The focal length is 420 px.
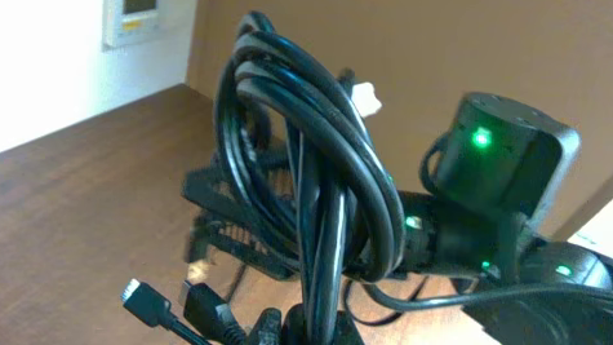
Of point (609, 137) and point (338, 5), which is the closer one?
point (609, 137)

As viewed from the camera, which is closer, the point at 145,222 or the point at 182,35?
the point at 145,222

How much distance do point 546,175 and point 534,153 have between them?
0.014m

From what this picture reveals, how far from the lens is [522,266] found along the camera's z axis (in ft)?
0.809

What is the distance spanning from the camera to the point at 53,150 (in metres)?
0.687

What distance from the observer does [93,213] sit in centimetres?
61.2

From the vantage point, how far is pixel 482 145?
24.3 cm

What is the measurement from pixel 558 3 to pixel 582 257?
1.735 ft

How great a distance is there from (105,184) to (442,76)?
593 mm

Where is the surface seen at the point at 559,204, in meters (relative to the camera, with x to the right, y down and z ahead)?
(0.451, 0.058, 0.733)

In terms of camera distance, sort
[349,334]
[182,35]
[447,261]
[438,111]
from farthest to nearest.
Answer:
1. [182,35]
2. [438,111]
3. [447,261]
4. [349,334]

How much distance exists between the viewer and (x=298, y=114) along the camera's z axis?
0.281ft

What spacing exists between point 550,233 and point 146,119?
799 mm

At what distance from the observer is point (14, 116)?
64.0 centimetres

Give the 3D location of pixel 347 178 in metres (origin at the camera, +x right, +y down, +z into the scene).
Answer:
(0.009, 0.001, 0.087)

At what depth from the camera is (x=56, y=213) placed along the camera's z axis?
59.1 cm

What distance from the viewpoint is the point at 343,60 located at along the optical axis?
811 millimetres
